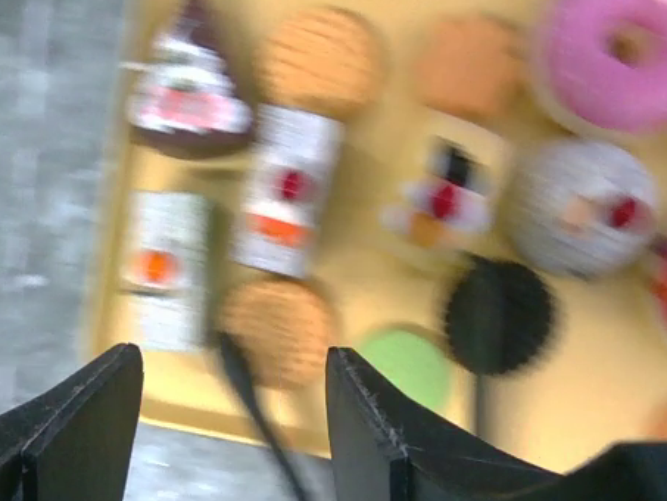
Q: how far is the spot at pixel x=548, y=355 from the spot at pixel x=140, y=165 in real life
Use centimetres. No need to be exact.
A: ~20cm
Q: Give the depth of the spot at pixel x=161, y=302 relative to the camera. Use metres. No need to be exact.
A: The spot at pixel x=161, y=302 sits about 0.24m away.
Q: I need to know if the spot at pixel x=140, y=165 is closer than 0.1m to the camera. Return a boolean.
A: False
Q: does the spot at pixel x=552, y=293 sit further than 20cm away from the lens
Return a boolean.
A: True
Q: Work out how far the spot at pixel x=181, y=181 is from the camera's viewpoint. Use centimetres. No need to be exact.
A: Somewhere near 29cm.
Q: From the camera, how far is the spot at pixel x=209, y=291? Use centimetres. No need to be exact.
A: 27cm from the camera.
